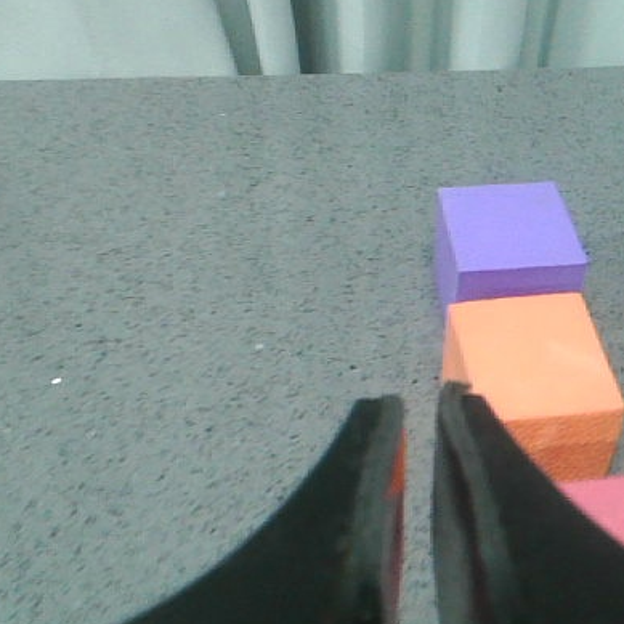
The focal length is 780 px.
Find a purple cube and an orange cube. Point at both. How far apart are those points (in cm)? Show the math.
Purple cube: at (507, 243), depth ≈ 36.5 cm
Orange cube: at (530, 355), depth ≈ 31.6 cm
Gap in the image plane ≈ 4.7 cm
Depth gap = 36.5 − 31.6 = 4.9 cm
Total distance = √(gap in the image plane² + depth gap²) = √(4.7² + 4.9²) = 6.8 cm
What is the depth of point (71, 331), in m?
0.394
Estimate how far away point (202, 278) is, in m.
0.424
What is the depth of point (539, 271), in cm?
35.7
